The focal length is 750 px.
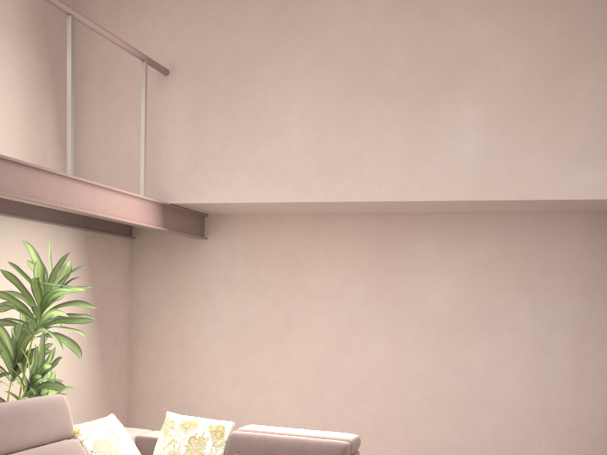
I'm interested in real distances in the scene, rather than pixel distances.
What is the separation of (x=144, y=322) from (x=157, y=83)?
6.53 feet

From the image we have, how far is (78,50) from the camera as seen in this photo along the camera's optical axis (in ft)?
20.4

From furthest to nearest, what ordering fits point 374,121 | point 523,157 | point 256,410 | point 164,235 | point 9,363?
1. point 164,235
2. point 256,410
3. point 374,121
4. point 523,157
5. point 9,363

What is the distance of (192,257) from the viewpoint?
21.3 ft

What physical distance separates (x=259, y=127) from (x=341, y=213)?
0.95m

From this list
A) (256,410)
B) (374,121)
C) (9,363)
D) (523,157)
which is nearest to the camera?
(9,363)

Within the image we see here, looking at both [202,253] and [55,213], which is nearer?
[55,213]

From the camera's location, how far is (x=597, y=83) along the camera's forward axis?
5.01 meters

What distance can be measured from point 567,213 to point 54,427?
384cm

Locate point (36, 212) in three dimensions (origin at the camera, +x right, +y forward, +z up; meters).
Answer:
(-1.89, 5.46, 0.10)

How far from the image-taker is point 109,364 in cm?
628

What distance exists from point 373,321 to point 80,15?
2942mm

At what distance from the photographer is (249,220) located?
637 centimetres

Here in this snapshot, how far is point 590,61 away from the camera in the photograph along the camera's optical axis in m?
5.04

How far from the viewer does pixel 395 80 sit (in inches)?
213

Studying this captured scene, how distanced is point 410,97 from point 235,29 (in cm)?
139

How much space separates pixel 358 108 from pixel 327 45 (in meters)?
0.49

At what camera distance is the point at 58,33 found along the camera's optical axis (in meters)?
6.02

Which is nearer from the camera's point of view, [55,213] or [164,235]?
[55,213]

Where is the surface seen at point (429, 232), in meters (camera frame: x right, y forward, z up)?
(0.96, 5.90, -0.05)

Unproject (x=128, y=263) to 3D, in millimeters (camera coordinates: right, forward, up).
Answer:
(-1527, 6648, -312)

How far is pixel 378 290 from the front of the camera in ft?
19.6

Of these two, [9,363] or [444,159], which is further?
[444,159]
